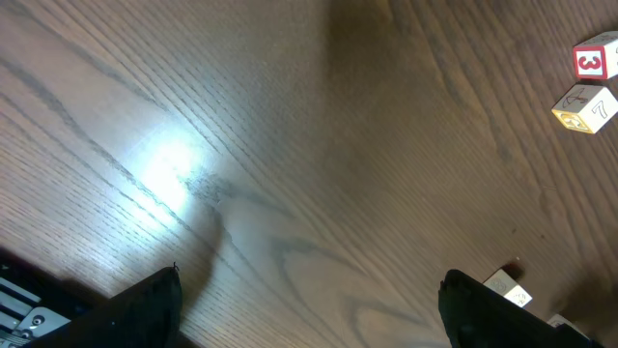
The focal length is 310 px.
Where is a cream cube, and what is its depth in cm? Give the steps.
Pixel: (595, 53)
Edge pixels: (595, 37), (595, 78)
Size in the image = 78 - 37 = 41 px
True size ≈ 3.5 cm
Distance = focal length · true size / size in the image = 310 · 3.5 / 41 = 26.5 cm
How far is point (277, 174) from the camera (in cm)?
28.8
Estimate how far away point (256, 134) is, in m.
0.274
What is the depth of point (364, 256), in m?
0.328
